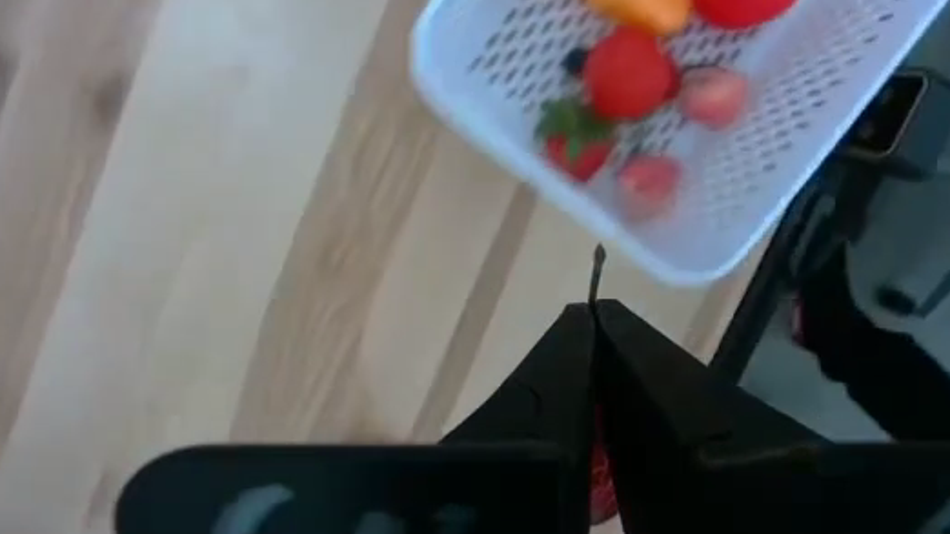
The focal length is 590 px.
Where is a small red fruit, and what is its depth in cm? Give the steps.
Location: (714, 92)
Opposite edges: (679, 98), (747, 98)
Apparent size = 747 − 679 = 68 px
Physical size ≈ 3.1 cm
Depth = focal length × physical size / apparent size = 590 × 3.1 / 68 = 26.9 cm
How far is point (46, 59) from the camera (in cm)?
25.2
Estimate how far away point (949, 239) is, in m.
1.096
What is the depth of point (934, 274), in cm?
111.0
